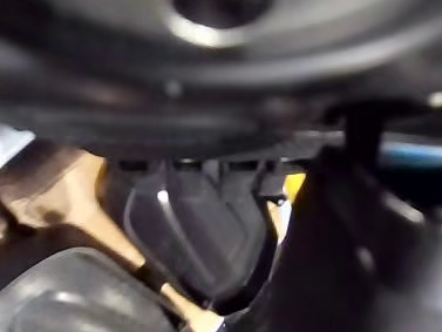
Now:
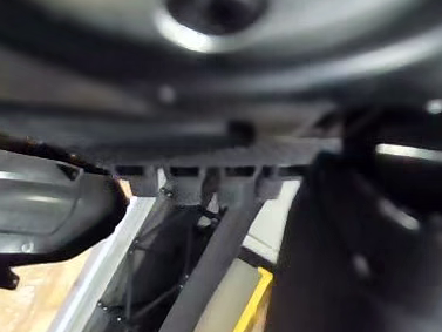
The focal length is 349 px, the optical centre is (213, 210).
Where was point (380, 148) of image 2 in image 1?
moved
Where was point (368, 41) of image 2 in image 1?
moved
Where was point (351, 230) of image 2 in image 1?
on the gripper
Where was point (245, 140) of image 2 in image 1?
on the gripper
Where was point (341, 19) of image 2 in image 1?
moved
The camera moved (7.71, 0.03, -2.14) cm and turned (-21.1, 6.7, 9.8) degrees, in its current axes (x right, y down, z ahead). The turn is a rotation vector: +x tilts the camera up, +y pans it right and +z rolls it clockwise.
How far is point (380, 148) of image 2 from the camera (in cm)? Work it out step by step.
In image 1: it moved, so can't triangulate
Estimated depth ≈ 5.3 cm
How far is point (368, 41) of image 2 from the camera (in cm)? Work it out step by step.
In image 1: it moved, so can't triangulate
Estimated depth ≈ 4.4 cm
